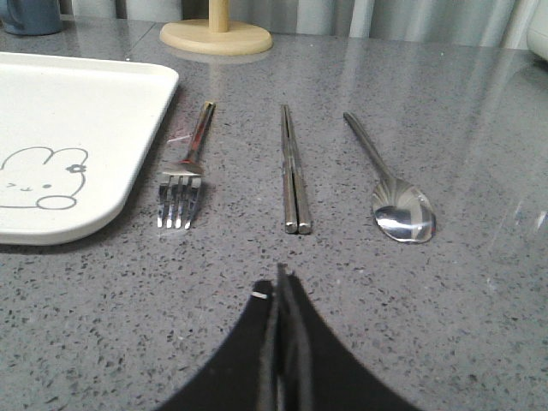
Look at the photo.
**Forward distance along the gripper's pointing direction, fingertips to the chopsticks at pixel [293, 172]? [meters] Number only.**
0.168

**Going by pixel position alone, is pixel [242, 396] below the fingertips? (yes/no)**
Yes.

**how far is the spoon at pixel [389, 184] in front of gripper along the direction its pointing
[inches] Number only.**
6.6

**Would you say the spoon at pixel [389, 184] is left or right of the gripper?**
right

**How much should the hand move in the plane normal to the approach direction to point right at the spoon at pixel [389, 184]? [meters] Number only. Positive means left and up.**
[-0.074, -0.021]

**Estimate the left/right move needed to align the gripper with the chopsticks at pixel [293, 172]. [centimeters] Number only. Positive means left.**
-1.0

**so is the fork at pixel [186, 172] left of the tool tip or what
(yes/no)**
Yes.

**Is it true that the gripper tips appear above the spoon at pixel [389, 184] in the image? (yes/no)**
No.

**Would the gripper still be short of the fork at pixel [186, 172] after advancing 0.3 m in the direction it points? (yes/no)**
No.

